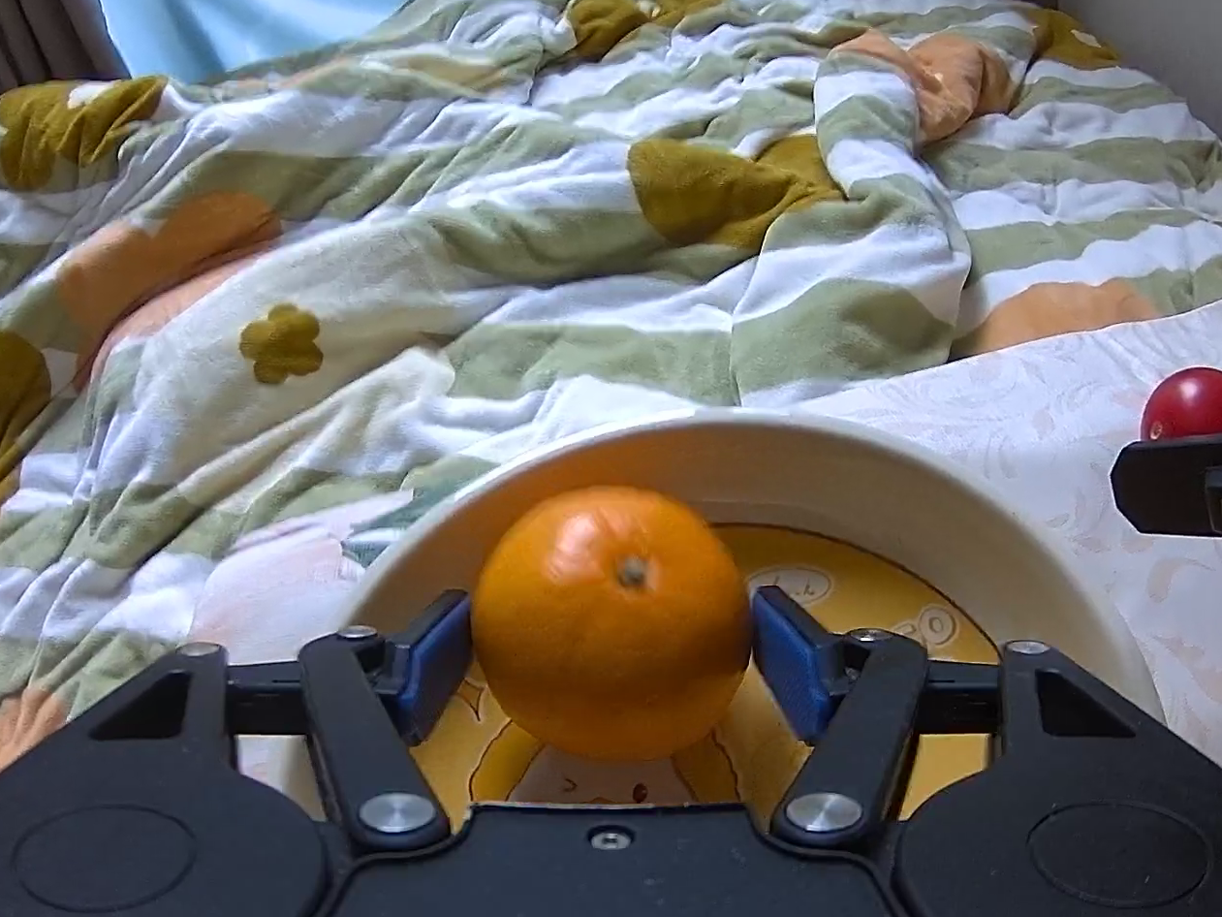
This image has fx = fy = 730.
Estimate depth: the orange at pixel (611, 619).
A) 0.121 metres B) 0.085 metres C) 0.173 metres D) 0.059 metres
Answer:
A)
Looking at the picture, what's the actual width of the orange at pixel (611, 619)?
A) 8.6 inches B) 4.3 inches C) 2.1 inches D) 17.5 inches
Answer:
C)
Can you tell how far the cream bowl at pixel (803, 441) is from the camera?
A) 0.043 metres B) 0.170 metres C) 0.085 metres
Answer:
B)
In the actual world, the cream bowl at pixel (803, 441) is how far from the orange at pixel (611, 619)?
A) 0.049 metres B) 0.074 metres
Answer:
B)
